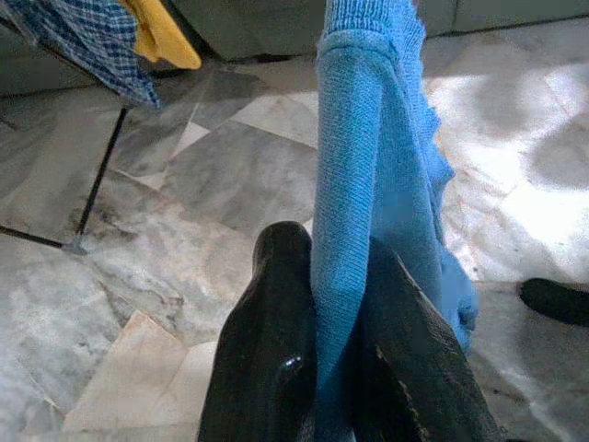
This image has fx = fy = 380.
- the surface at (45, 379) observed depth: 93.2 cm.
- the surface at (266, 238) distance from lens: 8.2 cm.
- the surface at (559, 80) → the surface at (45, 379) length: 144.7 cm.
